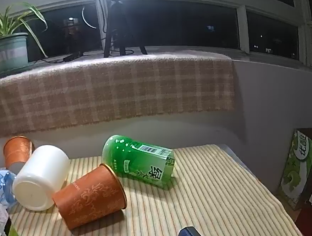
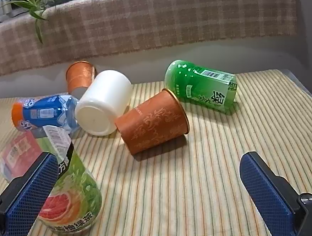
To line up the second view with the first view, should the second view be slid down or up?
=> down
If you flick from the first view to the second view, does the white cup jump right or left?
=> right
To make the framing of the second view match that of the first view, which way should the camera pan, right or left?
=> right
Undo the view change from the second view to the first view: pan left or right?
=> left
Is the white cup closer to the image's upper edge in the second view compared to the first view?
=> yes
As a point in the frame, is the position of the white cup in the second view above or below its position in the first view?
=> above
